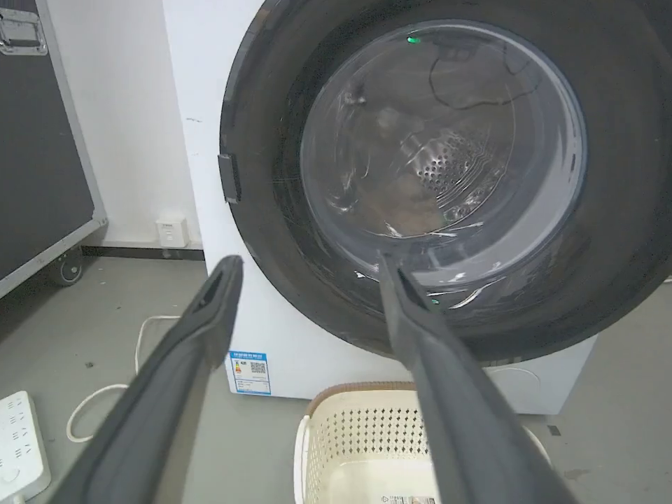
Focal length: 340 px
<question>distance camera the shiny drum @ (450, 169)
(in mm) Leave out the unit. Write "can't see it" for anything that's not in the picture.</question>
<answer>471</answer>
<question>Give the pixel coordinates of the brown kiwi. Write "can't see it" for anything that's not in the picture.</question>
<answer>can't see it</answer>
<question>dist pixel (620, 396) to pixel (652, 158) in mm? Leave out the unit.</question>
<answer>575</answer>
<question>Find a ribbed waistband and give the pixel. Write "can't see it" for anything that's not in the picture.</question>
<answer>can't see it</answer>
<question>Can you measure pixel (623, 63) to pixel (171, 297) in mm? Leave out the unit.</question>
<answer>1065</answer>
